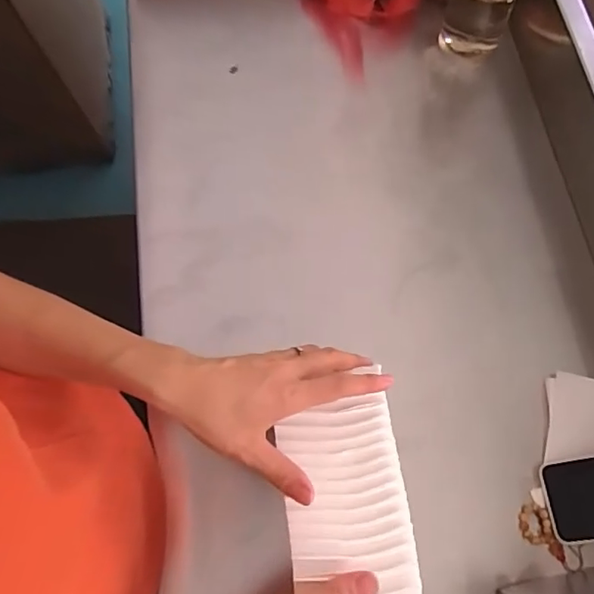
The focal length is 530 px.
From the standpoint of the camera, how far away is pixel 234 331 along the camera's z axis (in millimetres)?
571

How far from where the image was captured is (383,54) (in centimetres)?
70.4

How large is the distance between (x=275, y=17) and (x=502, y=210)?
1.338 ft

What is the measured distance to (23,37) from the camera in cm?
121.5

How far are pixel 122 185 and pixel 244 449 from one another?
1478mm

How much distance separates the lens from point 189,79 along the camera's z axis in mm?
699

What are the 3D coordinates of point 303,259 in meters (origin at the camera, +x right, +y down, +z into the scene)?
(0.009, -0.043, 0.597)

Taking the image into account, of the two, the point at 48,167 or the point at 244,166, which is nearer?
the point at 244,166

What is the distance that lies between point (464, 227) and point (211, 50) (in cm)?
40.2

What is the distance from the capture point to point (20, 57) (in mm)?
1217

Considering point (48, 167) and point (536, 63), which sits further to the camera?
point (48, 167)

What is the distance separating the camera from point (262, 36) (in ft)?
2.344

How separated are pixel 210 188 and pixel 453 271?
29.7cm

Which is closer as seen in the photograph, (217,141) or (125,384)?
(125,384)

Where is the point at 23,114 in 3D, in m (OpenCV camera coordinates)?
(-0.630, -0.426, 1.327)

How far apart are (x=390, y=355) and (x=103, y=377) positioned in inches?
11.22

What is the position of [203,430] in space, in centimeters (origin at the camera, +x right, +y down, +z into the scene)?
(-6.5, 9.6, 39.5)

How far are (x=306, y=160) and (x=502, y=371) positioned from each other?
0.337 meters

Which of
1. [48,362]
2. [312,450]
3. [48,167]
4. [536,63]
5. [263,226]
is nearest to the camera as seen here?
[48,362]

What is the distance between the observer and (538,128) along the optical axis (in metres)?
0.642

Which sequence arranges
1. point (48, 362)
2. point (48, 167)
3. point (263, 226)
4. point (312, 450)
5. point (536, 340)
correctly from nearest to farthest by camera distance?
point (48, 362) < point (312, 450) < point (536, 340) < point (263, 226) < point (48, 167)

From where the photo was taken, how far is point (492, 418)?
20.71 inches

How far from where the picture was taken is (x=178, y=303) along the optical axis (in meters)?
0.580
